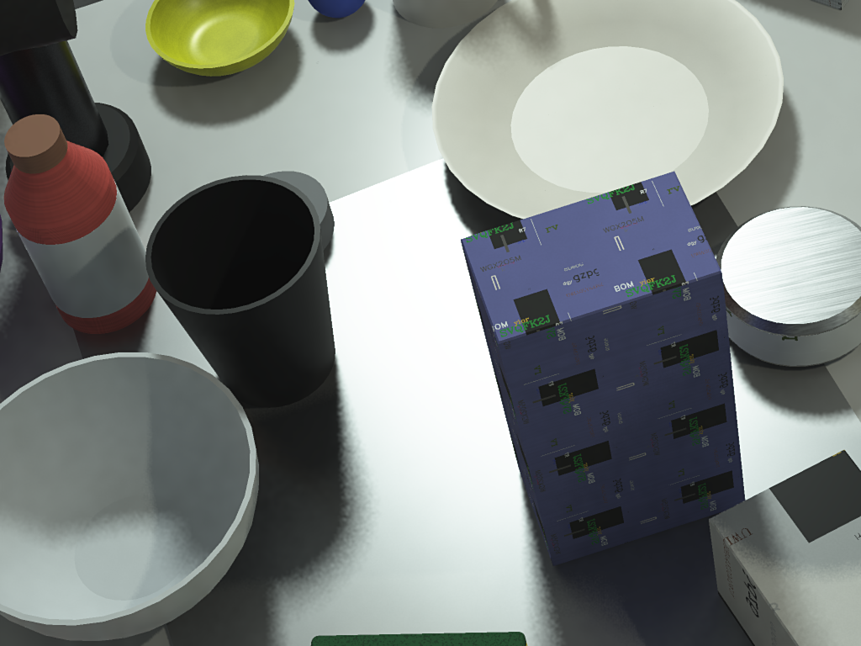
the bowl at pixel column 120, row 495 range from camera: 1080 millimeters
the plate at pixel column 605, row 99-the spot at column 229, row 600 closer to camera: the spot at column 229, row 600
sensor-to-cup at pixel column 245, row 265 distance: 1111 millimeters
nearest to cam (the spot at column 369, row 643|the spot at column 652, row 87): the spot at column 369, row 643
